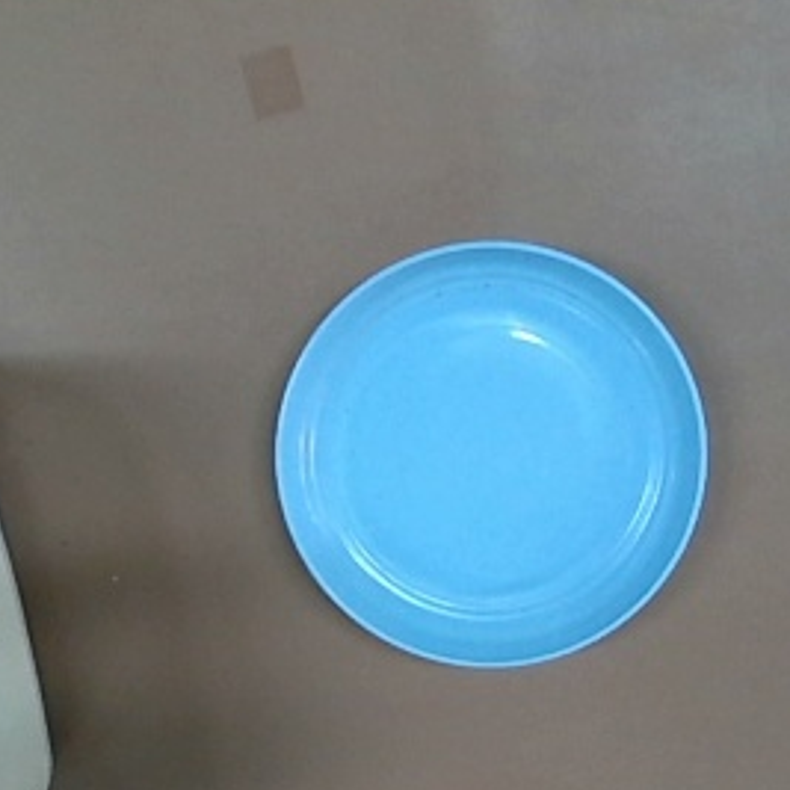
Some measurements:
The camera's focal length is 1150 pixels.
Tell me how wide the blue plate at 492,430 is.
19.9 centimetres wide.
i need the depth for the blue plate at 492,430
The camera is 54.4 centimetres from the blue plate at 492,430.
